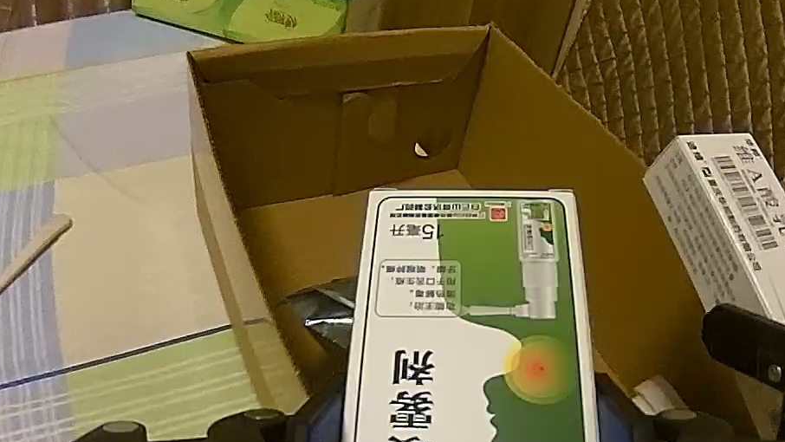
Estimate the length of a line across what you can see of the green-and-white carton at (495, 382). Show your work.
True size ≈ 5.2 cm
Endpoints: (347, 380), (594, 384)
Size in pixels = √((594 - 347)² + (384 - 380)²) = 247 px
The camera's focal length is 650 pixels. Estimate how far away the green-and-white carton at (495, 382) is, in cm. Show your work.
Depth = focal length · true size / size in pixels = 650 · 5.2 / 247 = 13.7 cm
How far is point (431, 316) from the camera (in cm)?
14.3
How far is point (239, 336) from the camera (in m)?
0.34
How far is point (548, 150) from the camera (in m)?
0.41
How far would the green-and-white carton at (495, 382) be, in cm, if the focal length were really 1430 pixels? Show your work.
Depth = focal length · true size / size in pixels = 1430 · 5.2 / 247 = 30.1 cm
